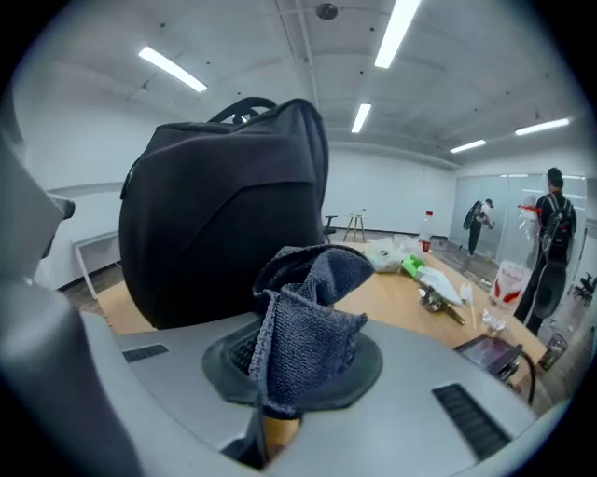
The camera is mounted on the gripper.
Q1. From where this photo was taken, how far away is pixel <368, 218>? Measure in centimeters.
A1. It's about 423.8 centimeters away.

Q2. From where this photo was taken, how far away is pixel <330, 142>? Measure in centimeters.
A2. It's about 371.5 centimeters away.

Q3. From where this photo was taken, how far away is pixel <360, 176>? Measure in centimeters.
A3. It's about 399.1 centimeters away.

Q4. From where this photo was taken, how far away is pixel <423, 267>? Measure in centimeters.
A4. It's about 38.0 centimeters away.

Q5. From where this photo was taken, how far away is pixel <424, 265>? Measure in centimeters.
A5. It's about 39.9 centimeters away.

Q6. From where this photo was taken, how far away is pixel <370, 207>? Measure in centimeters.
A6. It's about 415.1 centimeters away.

